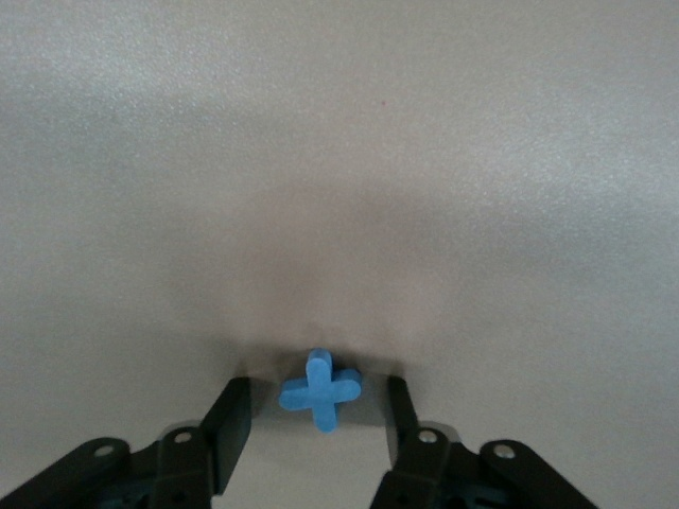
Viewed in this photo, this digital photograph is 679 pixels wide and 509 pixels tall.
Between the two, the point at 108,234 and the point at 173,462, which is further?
the point at 108,234

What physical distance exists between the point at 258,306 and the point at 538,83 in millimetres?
117

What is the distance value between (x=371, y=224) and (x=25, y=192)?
11.6 centimetres

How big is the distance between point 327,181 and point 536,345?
9.5cm

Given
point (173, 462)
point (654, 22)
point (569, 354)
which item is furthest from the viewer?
point (569, 354)

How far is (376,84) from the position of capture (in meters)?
0.128

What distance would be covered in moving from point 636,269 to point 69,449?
220 mm

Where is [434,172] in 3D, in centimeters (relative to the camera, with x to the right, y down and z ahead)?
(3.0, -2.8, 13.4)

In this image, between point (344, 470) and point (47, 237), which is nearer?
point (47, 237)

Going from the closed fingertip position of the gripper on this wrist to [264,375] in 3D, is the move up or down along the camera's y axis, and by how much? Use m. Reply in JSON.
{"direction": "up", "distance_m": 0.019}

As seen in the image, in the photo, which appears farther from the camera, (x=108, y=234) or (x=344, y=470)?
(x=344, y=470)

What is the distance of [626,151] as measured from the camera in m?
0.132

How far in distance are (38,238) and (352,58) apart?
0.398 ft

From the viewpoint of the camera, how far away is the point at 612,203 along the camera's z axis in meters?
0.136

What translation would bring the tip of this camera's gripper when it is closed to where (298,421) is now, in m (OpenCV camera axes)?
(-0.006, -0.001, -0.009)

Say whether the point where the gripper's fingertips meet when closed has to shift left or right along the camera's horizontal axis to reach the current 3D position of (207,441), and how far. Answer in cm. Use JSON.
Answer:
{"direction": "left", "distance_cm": 2.8}

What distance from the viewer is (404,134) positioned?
131 mm

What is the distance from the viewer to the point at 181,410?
15.5cm

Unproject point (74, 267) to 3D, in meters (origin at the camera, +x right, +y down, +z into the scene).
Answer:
(-0.094, 0.003, 0.142)

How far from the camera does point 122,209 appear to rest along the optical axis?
13.8cm

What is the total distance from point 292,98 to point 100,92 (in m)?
0.061

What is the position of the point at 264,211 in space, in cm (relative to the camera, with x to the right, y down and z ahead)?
(-2.6, -1.6, 13.7)

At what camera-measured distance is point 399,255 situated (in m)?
0.141

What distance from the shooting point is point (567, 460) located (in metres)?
0.159

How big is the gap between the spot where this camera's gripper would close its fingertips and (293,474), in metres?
0.025

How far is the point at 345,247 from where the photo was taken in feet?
0.459

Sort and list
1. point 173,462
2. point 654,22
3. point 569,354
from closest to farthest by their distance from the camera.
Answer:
point 173,462, point 654,22, point 569,354
